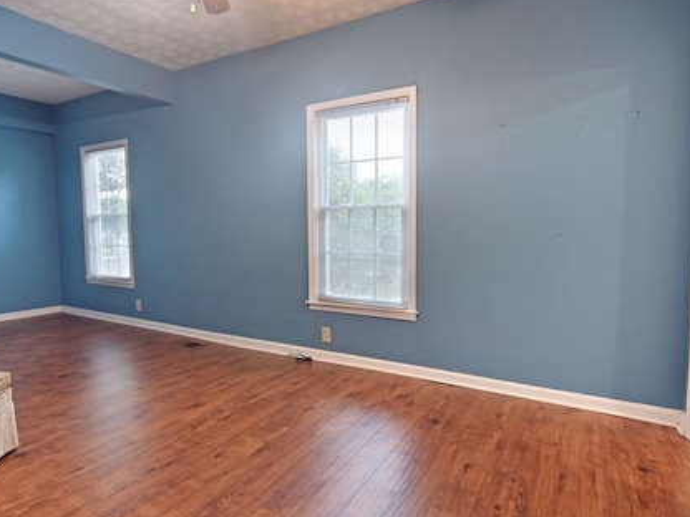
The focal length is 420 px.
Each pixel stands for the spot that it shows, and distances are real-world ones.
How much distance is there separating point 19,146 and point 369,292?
16.9 feet

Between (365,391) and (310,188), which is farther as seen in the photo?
(310,188)

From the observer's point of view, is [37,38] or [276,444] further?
[37,38]

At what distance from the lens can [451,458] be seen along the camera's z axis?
222 cm

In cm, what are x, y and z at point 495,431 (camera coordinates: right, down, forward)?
(85, 99, 250)

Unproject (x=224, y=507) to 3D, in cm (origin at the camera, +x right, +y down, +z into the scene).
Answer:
(-52, 107, 182)

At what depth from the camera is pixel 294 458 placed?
2207 millimetres

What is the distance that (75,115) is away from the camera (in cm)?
537

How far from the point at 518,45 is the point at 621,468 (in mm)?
2523

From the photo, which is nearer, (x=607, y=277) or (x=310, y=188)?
(x=607, y=277)

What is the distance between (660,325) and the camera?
2.59m

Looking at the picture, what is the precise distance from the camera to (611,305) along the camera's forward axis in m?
2.69

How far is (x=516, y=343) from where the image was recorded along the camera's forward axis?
297 cm

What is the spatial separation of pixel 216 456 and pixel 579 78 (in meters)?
3.05

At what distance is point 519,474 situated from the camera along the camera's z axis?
2086 millimetres

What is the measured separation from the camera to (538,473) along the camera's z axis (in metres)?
2.10

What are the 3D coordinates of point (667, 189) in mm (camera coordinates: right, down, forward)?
(1829, -395, 2522)

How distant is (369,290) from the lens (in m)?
3.55

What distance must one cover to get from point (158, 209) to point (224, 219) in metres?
1.02

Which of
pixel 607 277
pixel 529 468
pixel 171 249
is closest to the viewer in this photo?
pixel 529 468

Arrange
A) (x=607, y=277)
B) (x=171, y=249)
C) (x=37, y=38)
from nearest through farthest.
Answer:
(x=607, y=277)
(x=37, y=38)
(x=171, y=249)

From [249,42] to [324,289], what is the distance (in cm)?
229

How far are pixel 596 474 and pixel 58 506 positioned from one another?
2.45m
